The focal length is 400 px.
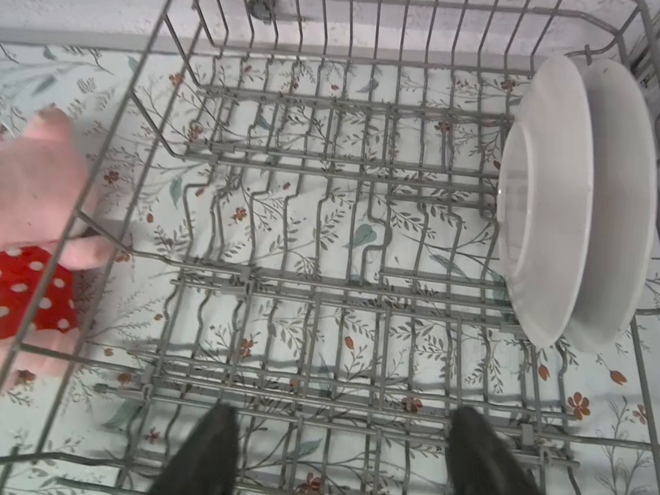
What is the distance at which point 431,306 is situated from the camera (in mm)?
341

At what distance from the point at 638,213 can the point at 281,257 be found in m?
0.261

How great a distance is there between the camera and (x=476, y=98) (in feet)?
1.331

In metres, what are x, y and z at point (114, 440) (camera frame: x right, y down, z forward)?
(-0.162, 0.134, 0.328)

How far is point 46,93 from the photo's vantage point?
1.470 feet

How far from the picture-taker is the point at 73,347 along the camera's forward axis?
32.6 centimetres

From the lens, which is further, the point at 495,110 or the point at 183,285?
the point at 495,110

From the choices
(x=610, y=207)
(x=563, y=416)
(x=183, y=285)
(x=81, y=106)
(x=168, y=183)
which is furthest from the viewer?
(x=81, y=106)

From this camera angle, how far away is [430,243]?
1.175 feet

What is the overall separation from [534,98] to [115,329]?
14.12 inches

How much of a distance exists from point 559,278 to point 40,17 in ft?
2.093

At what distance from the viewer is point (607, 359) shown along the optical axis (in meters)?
0.318

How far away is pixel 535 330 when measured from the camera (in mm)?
247

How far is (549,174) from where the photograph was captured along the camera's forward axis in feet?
0.684

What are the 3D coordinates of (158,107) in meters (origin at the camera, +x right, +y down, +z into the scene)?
(-0.186, -0.144, 0.432)

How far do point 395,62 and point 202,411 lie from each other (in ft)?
1.199

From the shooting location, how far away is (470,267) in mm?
348

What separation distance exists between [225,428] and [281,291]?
0.261 metres

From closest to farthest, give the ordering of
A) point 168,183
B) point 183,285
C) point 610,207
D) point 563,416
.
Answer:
point 610,207
point 563,416
point 183,285
point 168,183

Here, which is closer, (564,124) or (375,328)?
(564,124)

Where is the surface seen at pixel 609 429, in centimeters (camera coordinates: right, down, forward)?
(20.7, 12.4, 30.5)

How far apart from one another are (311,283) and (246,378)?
8.6 centimetres

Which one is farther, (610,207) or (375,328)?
(375,328)
